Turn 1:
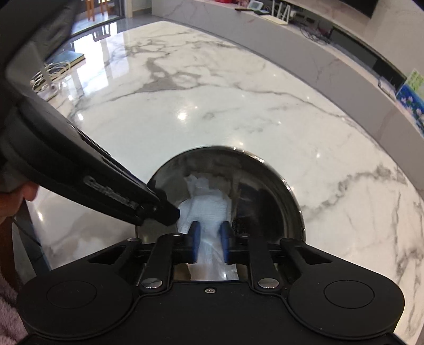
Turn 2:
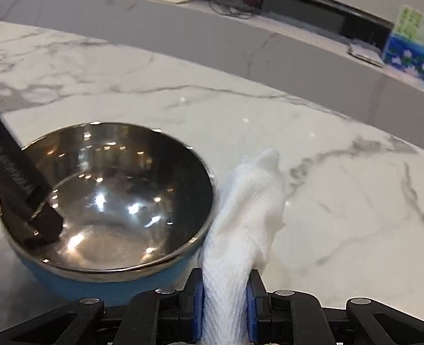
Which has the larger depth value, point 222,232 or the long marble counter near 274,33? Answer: The long marble counter near 274,33
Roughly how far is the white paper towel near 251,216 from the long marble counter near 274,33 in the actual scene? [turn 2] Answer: Roughly 1.358 m
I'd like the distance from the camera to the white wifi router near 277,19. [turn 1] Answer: Roughly 1.071 m
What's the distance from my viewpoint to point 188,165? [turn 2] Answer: Roughly 0.201 m
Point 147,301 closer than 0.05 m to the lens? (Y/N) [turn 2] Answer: N
